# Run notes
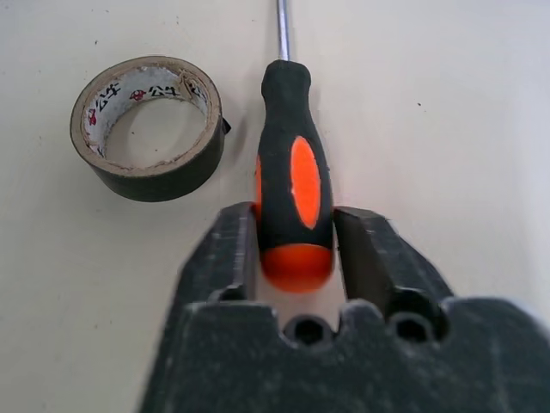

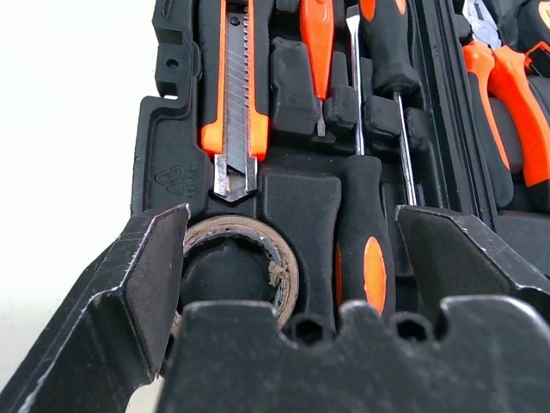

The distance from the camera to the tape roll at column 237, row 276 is 5.0 inches.
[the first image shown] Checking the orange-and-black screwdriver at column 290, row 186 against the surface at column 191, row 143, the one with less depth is the orange-and-black screwdriver at column 290, row 186.
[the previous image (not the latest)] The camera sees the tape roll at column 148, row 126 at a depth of 5.3 inches.
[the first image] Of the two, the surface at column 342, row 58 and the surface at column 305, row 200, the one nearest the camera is the surface at column 305, row 200.
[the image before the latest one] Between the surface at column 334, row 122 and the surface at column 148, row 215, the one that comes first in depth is the surface at column 148, row 215.
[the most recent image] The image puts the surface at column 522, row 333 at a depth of 1.9 inches.
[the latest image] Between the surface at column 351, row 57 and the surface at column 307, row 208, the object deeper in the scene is the surface at column 351, row 57.
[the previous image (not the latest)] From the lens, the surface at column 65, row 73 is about 5.6 inches away.
